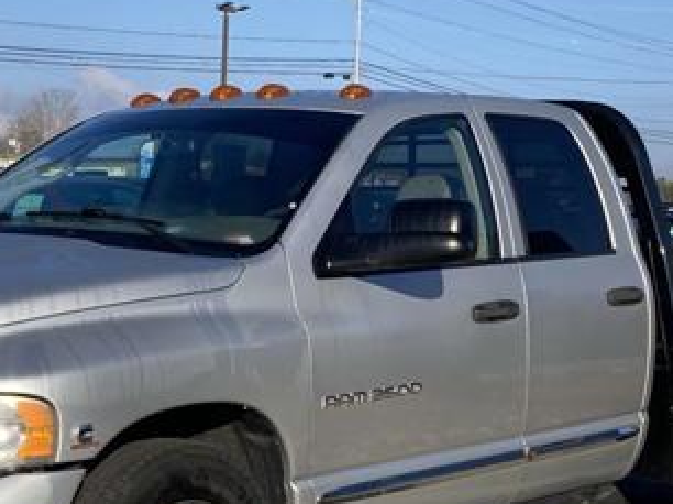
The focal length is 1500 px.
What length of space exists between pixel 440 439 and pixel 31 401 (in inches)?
70.1

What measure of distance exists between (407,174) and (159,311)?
4.52 feet

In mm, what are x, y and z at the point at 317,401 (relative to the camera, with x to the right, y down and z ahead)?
(-60, 482, 4825)

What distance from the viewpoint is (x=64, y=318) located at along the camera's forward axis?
425 centimetres

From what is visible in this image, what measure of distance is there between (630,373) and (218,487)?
2.30 meters

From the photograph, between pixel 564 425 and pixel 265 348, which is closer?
pixel 265 348

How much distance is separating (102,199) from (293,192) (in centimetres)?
73

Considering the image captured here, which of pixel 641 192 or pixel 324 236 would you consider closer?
pixel 324 236

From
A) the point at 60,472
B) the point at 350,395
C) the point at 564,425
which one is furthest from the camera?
the point at 564,425

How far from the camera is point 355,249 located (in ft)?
16.5

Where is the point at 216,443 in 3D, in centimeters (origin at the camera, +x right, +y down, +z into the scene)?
(-38, 60, 467)

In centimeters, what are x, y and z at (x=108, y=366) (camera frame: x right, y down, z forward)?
(-64, 32, 420)

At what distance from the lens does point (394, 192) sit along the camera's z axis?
17.7 feet

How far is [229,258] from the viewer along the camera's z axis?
15.7ft

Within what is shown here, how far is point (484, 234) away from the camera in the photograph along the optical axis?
5.65 m

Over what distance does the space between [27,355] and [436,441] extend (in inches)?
69.1

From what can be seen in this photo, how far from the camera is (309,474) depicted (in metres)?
4.85

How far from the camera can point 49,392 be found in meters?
4.03

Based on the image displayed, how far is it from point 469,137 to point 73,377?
7.29 feet

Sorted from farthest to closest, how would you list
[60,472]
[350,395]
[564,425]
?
[564,425], [350,395], [60,472]

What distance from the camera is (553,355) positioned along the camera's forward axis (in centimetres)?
577

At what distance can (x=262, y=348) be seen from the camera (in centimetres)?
464

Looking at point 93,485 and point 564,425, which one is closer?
point 93,485
